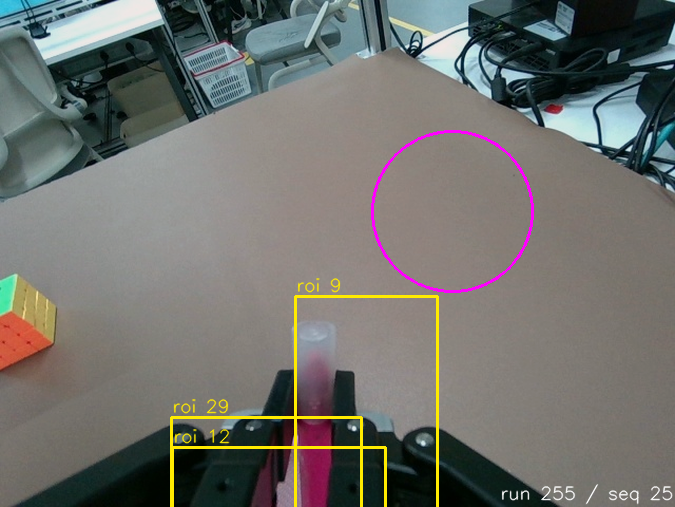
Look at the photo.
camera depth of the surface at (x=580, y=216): 395 millimetres.
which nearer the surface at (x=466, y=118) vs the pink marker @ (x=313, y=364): The pink marker @ (x=313, y=364).
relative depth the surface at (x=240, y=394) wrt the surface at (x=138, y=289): -116 millimetres.
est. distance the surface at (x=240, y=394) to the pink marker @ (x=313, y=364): 226 millimetres.
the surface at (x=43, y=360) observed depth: 415 millimetres.
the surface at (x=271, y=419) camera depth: 123 millimetres.
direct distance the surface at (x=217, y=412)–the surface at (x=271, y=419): 239 millimetres.
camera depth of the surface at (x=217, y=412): 334 millimetres.
